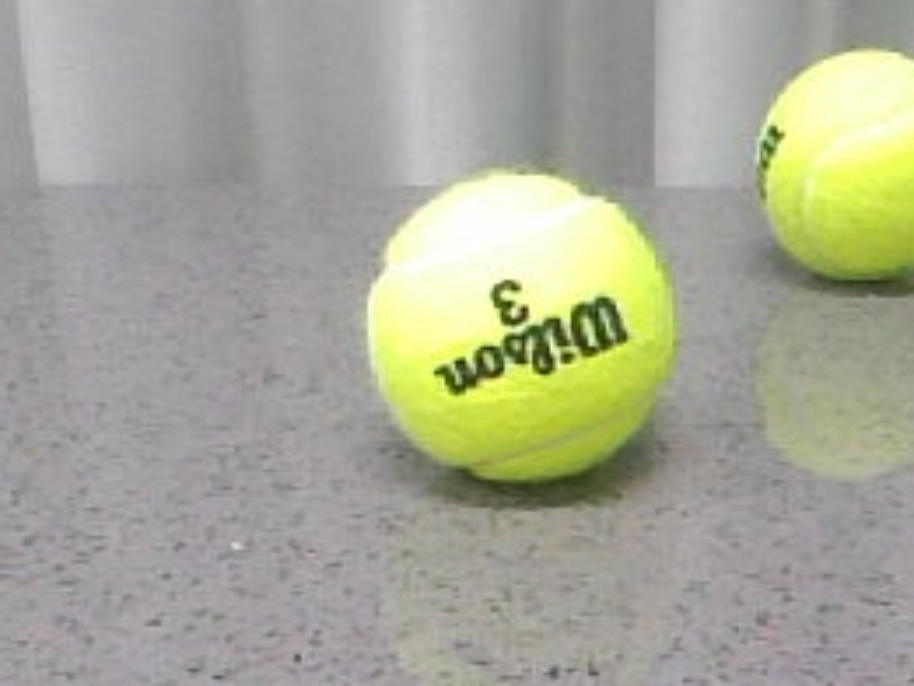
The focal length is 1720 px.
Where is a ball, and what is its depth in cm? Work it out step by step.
Location: (516, 309)
Endpoints: (521, 173), (521, 481)
Size in the image = 481 - 173 = 308 px
True size ~ 6.5 cm
Depth = focal length * true size / size in the image = 1720 * 6.5 / 308 = 36.3 cm
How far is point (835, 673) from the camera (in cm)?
30.7
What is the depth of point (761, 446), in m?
0.404
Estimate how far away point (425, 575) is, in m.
0.343
